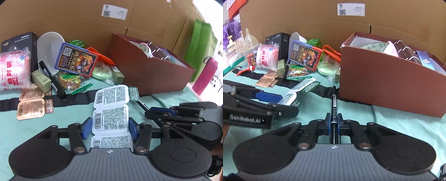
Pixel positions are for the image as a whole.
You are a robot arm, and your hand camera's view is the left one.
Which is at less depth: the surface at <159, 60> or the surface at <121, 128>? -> the surface at <121, 128>
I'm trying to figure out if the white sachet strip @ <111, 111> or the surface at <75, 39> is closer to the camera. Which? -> the white sachet strip @ <111, 111>
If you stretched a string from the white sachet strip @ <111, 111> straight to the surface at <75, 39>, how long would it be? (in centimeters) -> 23.5 cm
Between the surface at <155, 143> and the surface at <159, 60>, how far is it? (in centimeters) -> 15.8 cm
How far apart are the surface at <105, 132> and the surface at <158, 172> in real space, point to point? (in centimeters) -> 10.4 cm
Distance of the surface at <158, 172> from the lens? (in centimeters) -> 3.8 cm
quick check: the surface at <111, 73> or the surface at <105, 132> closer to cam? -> the surface at <105, 132>
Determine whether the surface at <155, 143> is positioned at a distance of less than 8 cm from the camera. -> no
